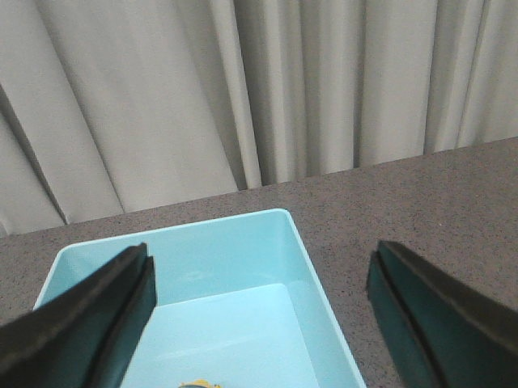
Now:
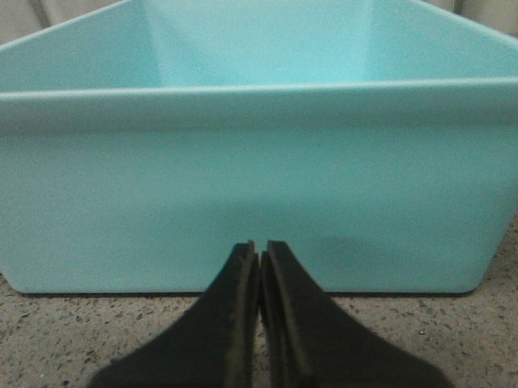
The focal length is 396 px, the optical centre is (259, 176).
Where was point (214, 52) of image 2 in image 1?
hidden
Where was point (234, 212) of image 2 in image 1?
out of view
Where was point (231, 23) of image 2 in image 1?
[156, 258]
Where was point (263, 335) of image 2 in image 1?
out of view
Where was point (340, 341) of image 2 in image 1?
on the gripper
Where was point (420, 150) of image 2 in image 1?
out of view
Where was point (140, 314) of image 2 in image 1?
out of view
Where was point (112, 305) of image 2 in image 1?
out of view
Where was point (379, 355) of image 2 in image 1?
on the gripper
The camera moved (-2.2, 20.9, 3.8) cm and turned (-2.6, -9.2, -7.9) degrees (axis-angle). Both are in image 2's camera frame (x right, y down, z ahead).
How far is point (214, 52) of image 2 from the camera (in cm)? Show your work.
Match in image 1: hidden, so can't triangulate
Estimated depth ≈ 41.1 cm
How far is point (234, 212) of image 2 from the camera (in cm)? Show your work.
Match in image 1: out of view, so can't triangulate
Estimated depth ≈ 15.1 cm
